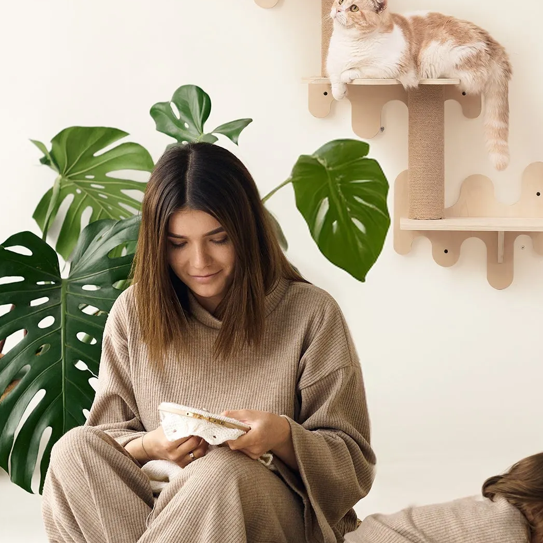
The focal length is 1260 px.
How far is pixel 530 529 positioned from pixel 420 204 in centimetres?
143

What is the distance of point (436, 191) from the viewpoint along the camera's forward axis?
3143mm

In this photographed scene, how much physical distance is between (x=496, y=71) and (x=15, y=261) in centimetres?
128

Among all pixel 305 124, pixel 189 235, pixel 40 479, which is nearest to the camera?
pixel 189 235

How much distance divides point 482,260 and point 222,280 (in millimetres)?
1322

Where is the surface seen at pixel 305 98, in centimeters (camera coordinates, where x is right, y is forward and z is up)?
(9, 324, 45)

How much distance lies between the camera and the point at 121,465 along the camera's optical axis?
1.95 metres

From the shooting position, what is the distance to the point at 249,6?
128 inches

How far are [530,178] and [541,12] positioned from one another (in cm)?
42

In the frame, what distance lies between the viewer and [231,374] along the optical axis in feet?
6.82

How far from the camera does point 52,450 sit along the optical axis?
7.44 ft

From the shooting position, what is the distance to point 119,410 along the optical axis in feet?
7.01

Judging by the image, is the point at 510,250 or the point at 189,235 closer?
the point at 189,235

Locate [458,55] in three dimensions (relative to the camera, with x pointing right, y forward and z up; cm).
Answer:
(46, 305, 53)

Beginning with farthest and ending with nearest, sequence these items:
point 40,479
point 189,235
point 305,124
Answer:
point 305,124 → point 40,479 → point 189,235

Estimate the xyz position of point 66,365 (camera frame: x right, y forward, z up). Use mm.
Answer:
(-401, 2506, -184)

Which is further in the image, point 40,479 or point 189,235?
point 40,479

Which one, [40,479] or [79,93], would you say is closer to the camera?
[40,479]

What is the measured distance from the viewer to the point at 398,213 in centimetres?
321

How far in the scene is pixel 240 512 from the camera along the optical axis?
185 cm

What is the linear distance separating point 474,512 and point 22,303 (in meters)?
1.13

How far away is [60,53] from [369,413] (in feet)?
4.10

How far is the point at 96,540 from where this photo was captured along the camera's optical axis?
1.93 meters
